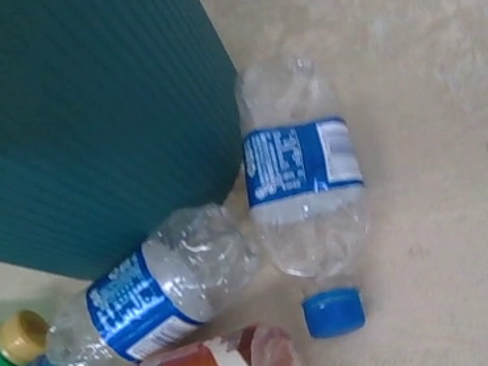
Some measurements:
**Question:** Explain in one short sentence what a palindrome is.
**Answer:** A palindrome is a word or phrase that reads the same forwards and backwards.

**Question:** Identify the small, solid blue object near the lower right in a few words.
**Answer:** a plastic bottle cap

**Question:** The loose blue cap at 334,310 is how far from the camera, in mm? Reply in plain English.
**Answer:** It's roughly 259 mm from the lens.

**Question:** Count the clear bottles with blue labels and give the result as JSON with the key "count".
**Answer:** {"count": 2}

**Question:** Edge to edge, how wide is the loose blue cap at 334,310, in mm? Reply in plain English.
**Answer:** It measures about 30 mm.

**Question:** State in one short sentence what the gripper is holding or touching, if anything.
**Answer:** No gripper is visible in the photo, so nothing can be seen being held or touched.

